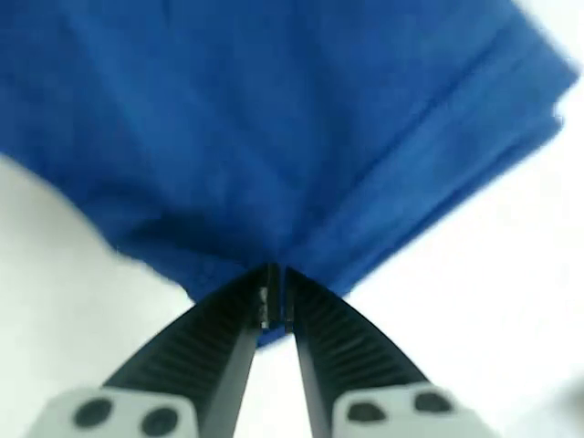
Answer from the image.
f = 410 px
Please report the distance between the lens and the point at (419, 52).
around 13.4 centimetres
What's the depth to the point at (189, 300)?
around 18.3 centimetres
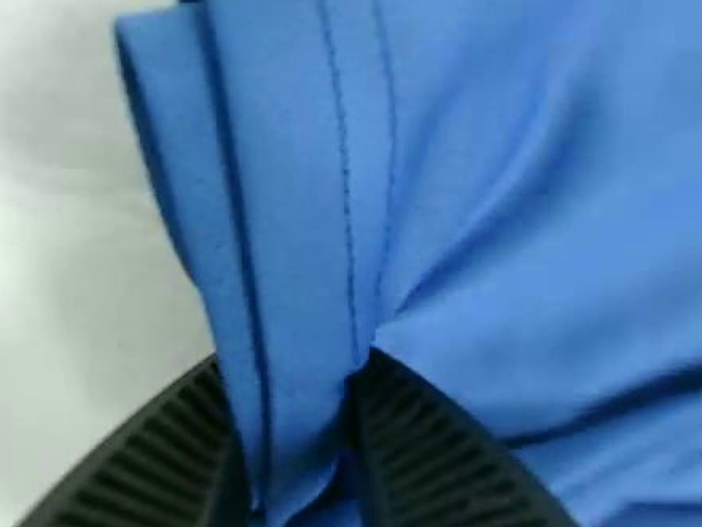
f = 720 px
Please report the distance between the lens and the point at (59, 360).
around 17.0 centimetres
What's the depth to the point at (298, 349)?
around 11.6 centimetres
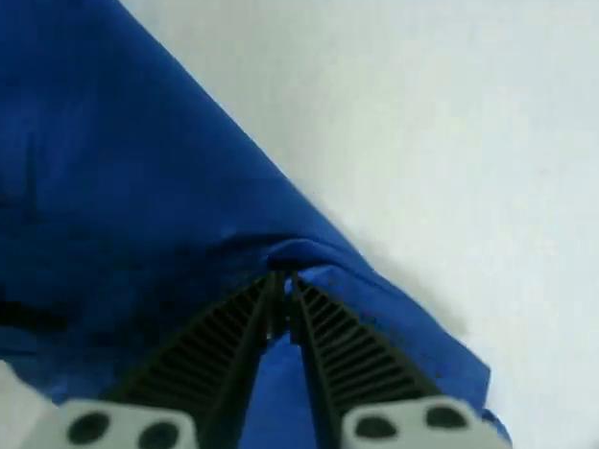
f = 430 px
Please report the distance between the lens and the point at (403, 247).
around 15.9 centimetres
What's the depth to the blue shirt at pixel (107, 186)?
around 14.0 centimetres
